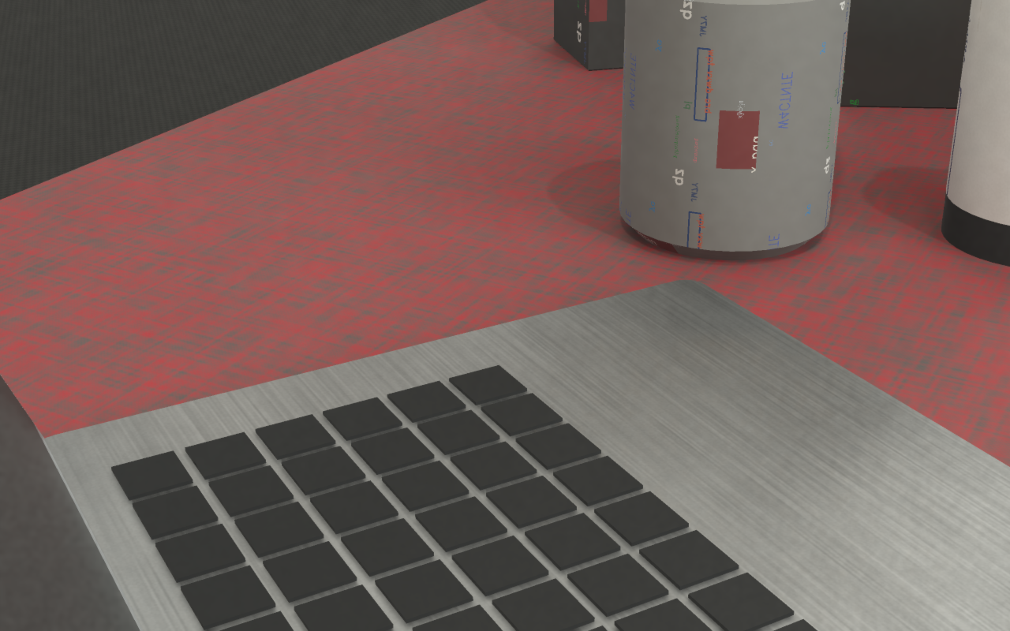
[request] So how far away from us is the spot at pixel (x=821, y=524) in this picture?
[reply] Its depth is about 33.2 centimeters.
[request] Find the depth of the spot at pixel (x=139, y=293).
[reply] Roughly 48.1 centimeters.
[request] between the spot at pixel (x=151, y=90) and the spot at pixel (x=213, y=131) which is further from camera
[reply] Farther: the spot at pixel (x=151, y=90)
